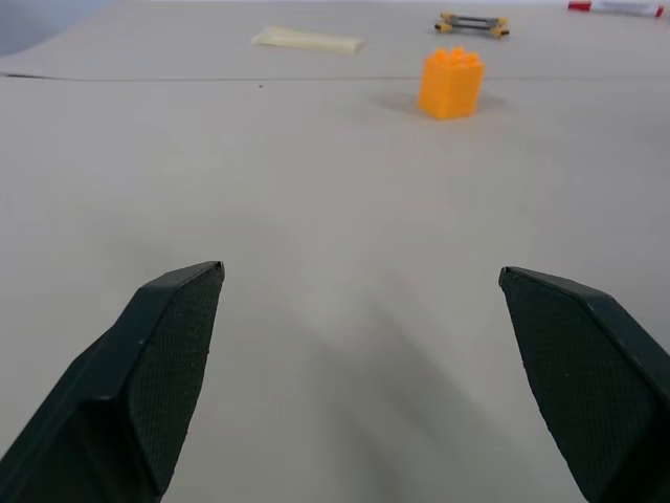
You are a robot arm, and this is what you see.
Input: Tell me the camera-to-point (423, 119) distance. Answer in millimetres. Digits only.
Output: 285
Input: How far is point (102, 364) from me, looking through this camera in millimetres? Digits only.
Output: 60
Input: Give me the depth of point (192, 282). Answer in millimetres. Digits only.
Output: 81
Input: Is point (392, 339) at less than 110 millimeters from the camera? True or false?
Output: false
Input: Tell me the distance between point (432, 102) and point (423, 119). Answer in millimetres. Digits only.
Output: 19
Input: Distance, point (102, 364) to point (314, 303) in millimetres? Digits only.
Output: 92
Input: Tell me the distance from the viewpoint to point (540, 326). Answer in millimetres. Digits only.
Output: 84
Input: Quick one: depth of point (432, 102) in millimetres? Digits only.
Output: 292
